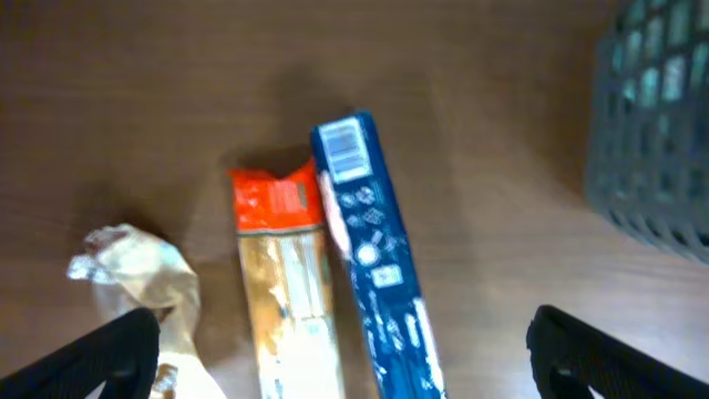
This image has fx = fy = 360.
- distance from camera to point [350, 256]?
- approximately 29 cm
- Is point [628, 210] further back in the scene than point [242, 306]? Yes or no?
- no
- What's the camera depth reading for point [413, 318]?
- approximately 29 cm
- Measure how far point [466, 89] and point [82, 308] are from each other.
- approximately 45 cm
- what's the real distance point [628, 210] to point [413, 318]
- approximately 18 cm
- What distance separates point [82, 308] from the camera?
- approximately 37 cm
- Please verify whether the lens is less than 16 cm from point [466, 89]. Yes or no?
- no
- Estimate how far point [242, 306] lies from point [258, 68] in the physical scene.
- approximately 24 cm
